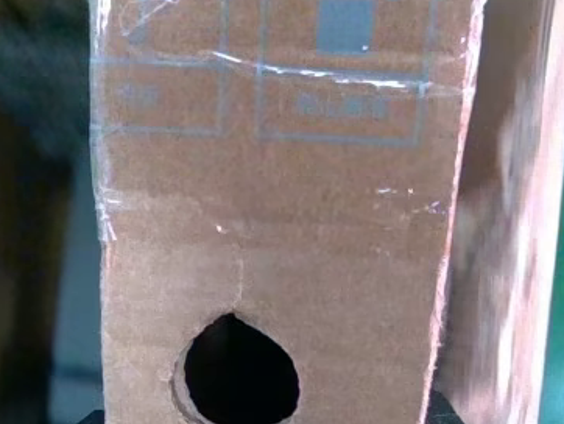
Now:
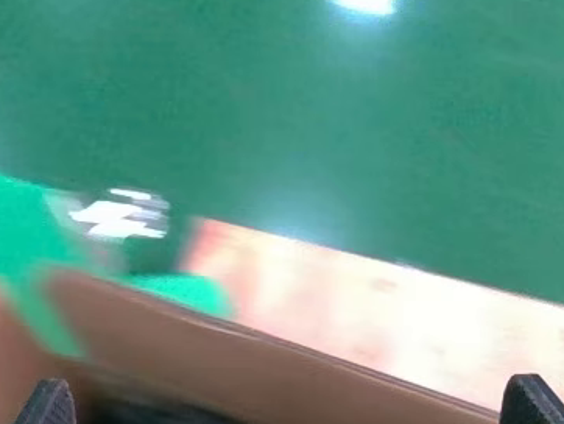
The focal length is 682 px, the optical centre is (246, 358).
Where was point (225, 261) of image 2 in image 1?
out of view
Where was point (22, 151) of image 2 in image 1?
out of view
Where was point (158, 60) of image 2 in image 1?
out of view
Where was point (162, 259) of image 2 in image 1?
out of view
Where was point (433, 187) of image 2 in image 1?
out of view
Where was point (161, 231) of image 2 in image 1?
out of view
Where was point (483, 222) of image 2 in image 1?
out of view
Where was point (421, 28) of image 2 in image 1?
out of view
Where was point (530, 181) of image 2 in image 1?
out of view
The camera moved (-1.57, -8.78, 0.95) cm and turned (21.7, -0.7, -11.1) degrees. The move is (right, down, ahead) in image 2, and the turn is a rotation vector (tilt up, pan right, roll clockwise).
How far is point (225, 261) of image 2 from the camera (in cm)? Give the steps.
Same point in image 1: out of view, so can't triangulate
Depth ≈ 46.8 cm
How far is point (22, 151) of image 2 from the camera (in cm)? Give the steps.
Same point in image 1: out of view, so can't triangulate
Depth ≈ 48.6 cm
